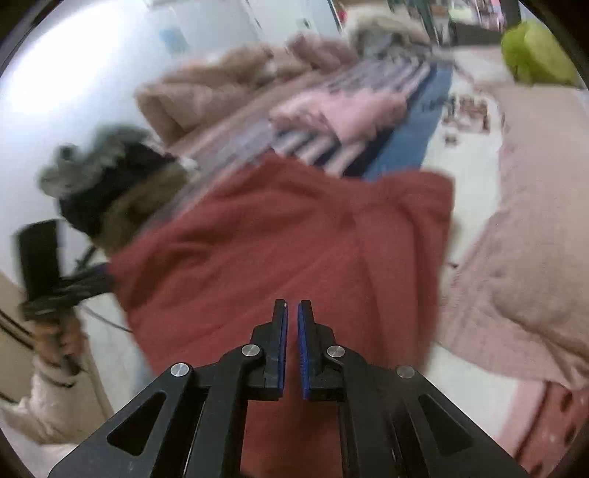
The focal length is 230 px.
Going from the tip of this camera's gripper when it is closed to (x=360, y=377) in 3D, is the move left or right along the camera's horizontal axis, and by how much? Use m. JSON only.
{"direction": "right", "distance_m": 0.021}

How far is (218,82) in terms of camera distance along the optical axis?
69.9 centimetres

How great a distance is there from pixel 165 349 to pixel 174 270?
85 mm

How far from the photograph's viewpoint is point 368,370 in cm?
6.3

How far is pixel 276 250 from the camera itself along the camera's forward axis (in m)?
0.210

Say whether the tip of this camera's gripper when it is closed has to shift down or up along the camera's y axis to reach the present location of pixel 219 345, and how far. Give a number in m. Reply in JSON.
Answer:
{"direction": "down", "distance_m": 0.036}

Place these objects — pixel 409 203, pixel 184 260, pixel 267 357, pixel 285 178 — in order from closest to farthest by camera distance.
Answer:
pixel 267 357 < pixel 409 203 < pixel 184 260 < pixel 285 178

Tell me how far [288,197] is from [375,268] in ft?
0.434

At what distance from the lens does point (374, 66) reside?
0.708 meters

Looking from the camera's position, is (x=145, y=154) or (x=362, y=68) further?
(x=362, y=68)

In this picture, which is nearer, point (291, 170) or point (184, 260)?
point (184, 260)

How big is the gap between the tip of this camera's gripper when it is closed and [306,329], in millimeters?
38

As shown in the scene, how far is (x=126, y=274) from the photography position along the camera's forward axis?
8.03 inches

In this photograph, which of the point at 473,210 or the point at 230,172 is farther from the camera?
the point at 230,172

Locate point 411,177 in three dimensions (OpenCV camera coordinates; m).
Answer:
(0.114, -0.067, 0.182)

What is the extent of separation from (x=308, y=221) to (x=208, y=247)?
0.106m

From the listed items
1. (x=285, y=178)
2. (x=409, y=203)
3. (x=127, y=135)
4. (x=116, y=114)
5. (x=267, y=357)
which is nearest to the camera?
(x=267, y=357)

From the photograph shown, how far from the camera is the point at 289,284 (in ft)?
0.586

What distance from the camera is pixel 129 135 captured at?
329 mm

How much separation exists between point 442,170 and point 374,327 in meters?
0.230

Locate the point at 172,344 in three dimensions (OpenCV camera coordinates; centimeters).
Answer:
(-10.0, 8.1, 16.4)

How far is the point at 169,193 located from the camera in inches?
15.41

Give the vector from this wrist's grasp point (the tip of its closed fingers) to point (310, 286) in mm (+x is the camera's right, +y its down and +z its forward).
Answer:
(15, -9, 39)

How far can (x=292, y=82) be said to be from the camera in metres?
0.797

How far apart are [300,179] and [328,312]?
0.160m

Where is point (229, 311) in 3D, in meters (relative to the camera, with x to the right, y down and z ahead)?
(-0.048, 0.050, 0.178)

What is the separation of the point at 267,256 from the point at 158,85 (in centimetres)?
83.3
